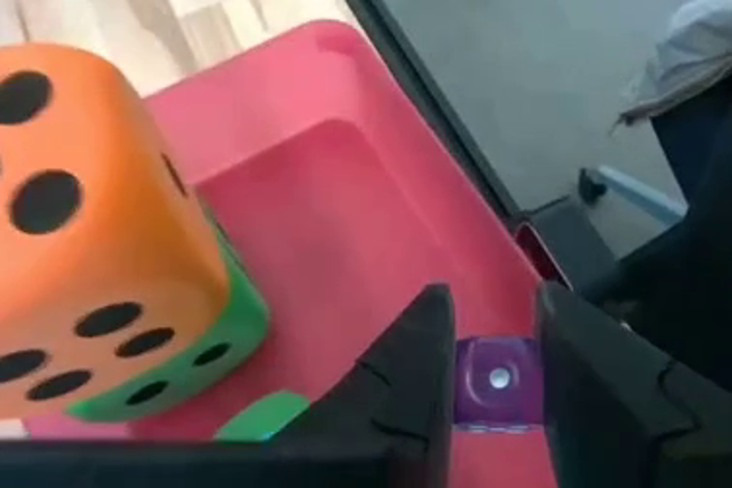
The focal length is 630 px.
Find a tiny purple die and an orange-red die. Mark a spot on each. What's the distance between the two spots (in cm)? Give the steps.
Tiny purple die: pixel (496, 359), depth ≈ 9.6 cm
Orange-red die: pixel (22, 275), depth ≈ 13.8 cm
Offset across the image ≈ 10.2 cm
Depth offset = 13.8 - 9.6 = 4.2 cm
Total distance = √(offset across the image² + depth offset²) = √(10.2² + 4.2²) = 11.0 cm
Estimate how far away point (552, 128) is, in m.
1.288
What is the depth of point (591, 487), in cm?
7.5
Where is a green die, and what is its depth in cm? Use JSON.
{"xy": [169, 384], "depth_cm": 24.9}
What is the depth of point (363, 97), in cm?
32.6
